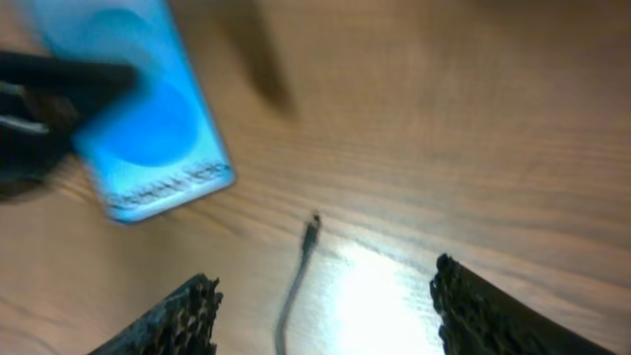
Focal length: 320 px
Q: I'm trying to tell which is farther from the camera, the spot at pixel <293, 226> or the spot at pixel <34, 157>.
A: the spot at pixel <293, 226>
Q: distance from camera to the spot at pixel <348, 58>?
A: about 0.255 m
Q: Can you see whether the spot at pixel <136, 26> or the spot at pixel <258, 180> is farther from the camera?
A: the spot at pixel <258, 180>
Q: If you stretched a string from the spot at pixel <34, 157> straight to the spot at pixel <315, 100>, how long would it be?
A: about 0.189 m
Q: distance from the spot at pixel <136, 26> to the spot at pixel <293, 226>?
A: about 0.191 m
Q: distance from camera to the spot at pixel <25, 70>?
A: about 0.158 m
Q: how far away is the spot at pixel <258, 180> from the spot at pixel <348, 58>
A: about 0.134 m
